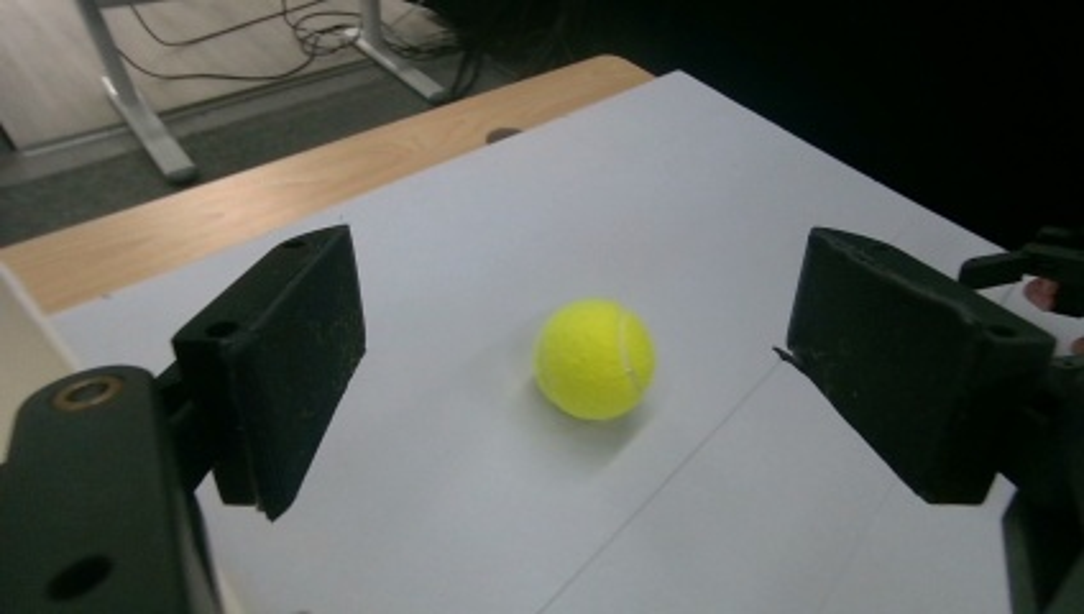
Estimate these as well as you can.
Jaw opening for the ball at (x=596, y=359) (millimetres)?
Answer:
about 64 millimetres
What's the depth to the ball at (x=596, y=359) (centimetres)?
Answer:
about 28.1 centimetres
